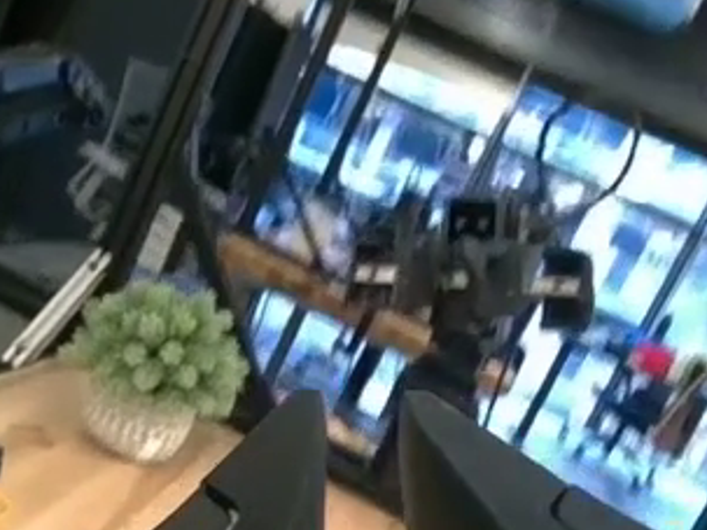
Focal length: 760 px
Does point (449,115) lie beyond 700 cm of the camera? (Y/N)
N
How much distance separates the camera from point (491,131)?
417 cm
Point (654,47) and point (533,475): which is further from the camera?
Point (654,47)
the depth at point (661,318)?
426 cm
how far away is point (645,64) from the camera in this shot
405 cm
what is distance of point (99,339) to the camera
60 cm
